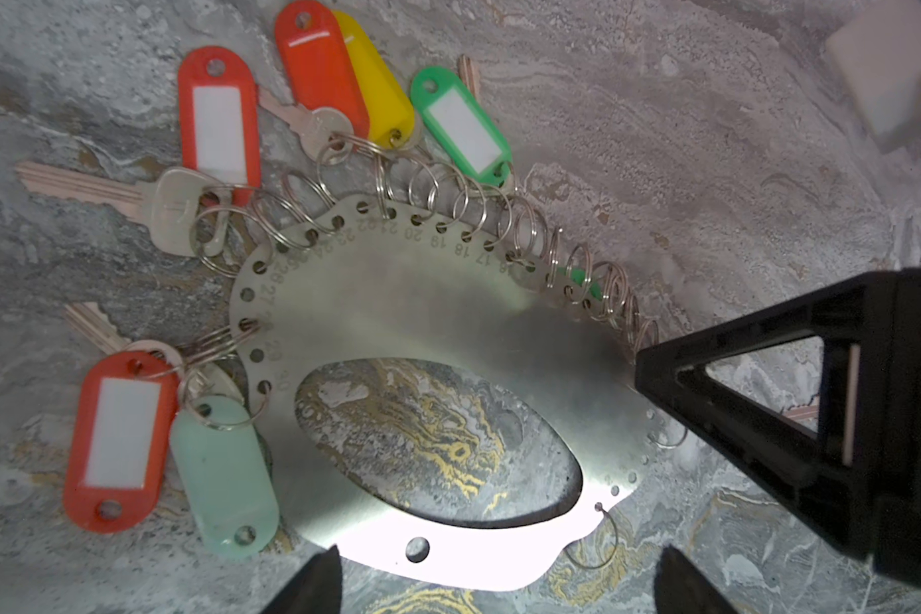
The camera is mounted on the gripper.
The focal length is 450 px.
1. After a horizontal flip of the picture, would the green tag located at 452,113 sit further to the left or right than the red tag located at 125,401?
left
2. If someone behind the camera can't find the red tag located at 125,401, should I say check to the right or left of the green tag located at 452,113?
left
